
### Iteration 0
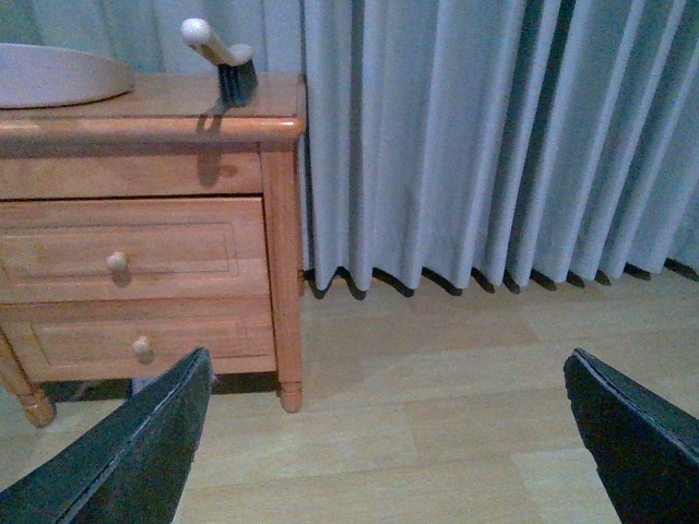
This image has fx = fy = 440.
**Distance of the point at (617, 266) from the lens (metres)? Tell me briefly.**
Somewhere near 1.057m.

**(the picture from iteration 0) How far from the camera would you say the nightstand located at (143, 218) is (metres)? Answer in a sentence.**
That's 0.532m.


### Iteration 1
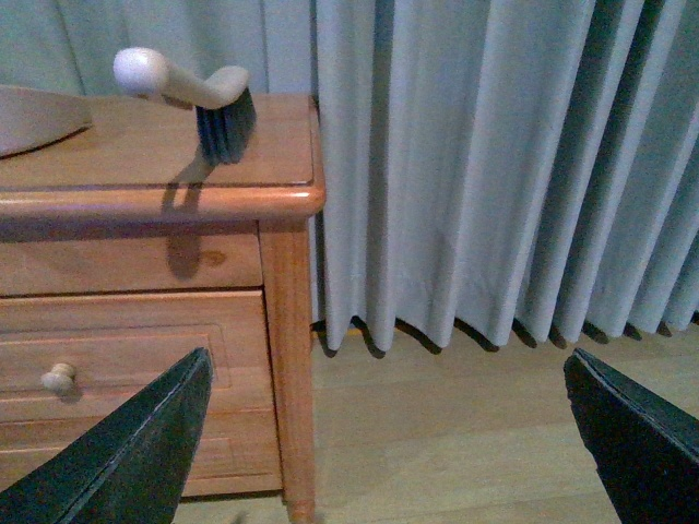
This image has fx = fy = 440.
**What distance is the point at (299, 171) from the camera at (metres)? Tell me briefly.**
Somewhere near 0.356m.


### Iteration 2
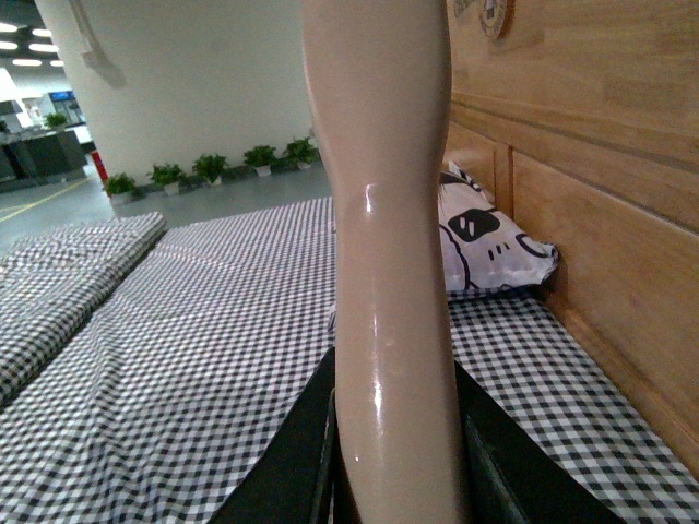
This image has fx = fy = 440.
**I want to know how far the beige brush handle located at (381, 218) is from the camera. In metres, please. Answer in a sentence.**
It's 0.093m away.

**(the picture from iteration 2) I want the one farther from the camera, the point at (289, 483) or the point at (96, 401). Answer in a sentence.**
The more distant is the point at (96, 401).

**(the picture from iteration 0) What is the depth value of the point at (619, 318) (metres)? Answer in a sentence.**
I'd estimate 1.031m.

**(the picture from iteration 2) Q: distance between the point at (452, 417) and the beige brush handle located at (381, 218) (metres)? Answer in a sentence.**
It comes to 0.042m.

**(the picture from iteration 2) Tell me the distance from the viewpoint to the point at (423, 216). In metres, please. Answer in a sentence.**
It's 0.094m away.

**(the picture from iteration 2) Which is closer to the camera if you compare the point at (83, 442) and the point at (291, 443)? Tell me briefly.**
the point at (291, 443)

